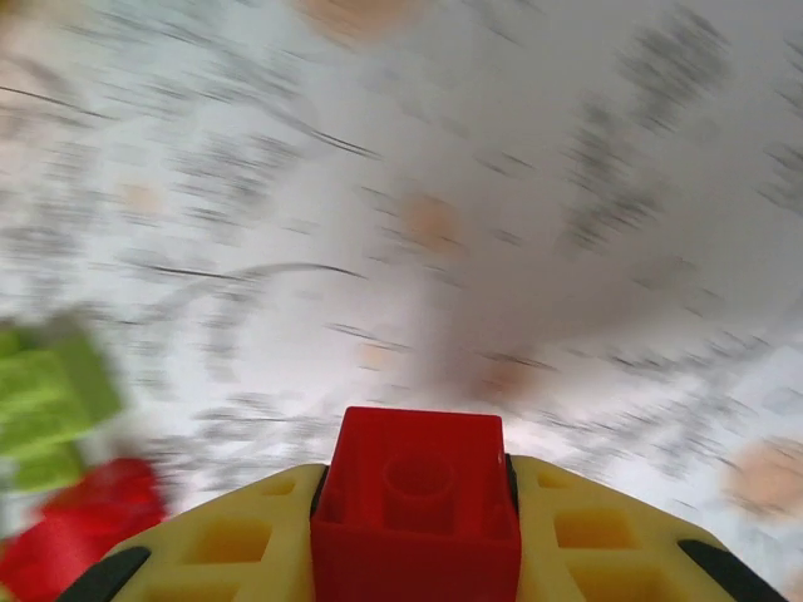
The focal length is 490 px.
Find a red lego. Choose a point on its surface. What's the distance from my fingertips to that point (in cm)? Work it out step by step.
Where the fingertips would meet: pixel (411, 487), depth: about 9.3 cm
Red lego: pixel (414, 521), depth: about 6.8 cm
Ahead = object depth - fingertip depth = 6.8 - 9.3 = -2.5 cm
Right of the fingertips: about 0.0 cm
Down from the fingertips: about -0.5 cm
Straight-line distance = sqrt(ahead^2 + right^2 + down^2) = sqrt((-2.5)^2 + 0.0^2 + (-0.5)^2) = 2.5 cm
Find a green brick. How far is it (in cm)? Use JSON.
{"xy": [52, 467], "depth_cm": 18.3}
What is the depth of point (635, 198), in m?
0.111
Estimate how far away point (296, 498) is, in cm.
7.6
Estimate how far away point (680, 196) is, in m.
0.109
